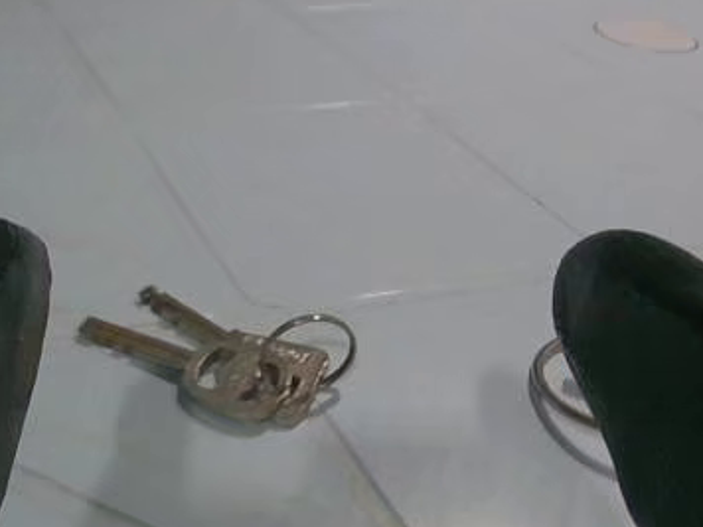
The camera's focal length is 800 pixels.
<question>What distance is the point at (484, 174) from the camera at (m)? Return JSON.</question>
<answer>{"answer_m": 0.297}</answer>
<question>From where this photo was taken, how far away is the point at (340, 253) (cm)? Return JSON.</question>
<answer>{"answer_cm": 24.4}</answer>
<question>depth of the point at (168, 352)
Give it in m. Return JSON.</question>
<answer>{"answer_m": 0.197}</answer>
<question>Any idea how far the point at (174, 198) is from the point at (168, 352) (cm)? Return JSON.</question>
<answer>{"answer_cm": 7.5}</answer>
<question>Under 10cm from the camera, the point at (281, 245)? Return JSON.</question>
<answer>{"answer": false}</answer>
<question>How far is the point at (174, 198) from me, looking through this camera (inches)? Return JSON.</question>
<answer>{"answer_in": 10.1}</answer>
